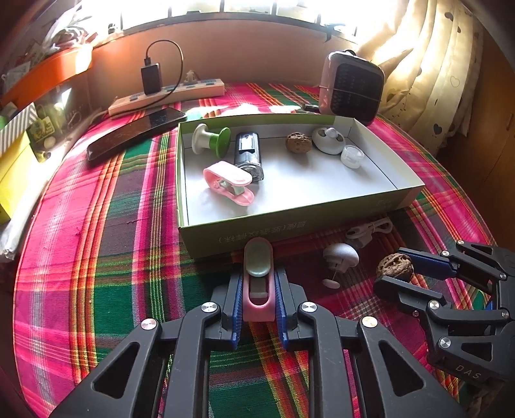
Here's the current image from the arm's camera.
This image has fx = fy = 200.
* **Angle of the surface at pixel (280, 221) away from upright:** 2 deg
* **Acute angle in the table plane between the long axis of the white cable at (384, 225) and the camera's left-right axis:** 13 deg
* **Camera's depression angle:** 49 deg
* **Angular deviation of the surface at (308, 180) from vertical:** 89 deg
